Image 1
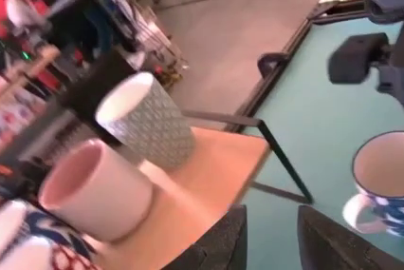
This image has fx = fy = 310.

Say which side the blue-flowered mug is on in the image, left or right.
Left

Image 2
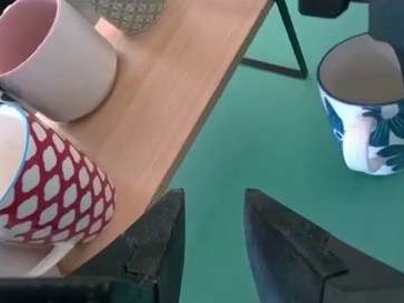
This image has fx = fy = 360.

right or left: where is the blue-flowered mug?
Right

